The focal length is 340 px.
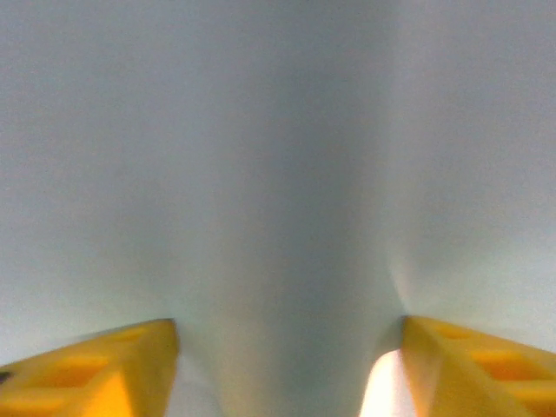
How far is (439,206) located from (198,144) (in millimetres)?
56

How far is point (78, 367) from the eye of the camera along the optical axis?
7.2cm

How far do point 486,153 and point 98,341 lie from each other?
0.315ft

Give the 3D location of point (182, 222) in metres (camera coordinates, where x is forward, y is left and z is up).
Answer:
(0.080, 0.023, -0.003)

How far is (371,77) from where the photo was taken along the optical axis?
0.068 m

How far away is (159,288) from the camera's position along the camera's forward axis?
88mm

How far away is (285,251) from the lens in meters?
0.083

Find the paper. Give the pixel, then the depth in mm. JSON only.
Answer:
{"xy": [278, 156], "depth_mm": 74}

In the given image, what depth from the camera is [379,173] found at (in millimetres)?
76

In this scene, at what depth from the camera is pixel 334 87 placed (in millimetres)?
69

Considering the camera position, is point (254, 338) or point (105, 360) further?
point (254, 338)

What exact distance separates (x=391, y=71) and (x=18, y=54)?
74mm

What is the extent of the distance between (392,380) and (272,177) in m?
0.071

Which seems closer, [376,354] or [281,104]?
[281,104]

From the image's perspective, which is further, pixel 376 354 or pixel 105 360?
pixel 376 354

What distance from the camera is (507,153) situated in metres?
0.074

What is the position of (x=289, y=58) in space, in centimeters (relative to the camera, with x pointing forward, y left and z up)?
(6.7, -0.1, 3.0)

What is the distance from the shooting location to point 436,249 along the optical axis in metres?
0.083
